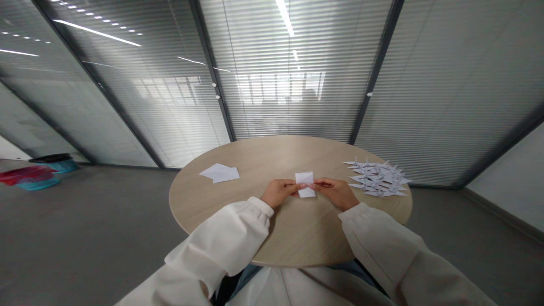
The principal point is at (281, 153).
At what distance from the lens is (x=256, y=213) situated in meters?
0.264

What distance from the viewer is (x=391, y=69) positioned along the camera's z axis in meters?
0.853

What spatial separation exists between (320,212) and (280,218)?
0.099m

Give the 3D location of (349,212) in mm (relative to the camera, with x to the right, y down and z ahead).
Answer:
(136, 156, 271)

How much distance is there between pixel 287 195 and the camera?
31.3 centimetres

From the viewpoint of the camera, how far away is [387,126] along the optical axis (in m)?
1.058

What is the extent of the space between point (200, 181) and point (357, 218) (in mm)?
472

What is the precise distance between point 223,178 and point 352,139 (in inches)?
43.28

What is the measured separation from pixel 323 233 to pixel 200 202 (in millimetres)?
328

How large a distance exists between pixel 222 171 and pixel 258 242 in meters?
0.357

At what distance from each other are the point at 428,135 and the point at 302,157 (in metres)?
1.181

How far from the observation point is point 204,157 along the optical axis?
654 mm

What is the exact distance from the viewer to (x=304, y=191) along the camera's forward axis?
0.342 metres

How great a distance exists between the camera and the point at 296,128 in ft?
6.416

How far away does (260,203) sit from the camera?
288mm

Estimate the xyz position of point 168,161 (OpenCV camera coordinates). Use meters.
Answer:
(-1.566, 0.136, 1.873)

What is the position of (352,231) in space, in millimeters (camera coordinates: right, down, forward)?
(133, 194, 254)

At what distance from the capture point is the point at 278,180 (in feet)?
1.100
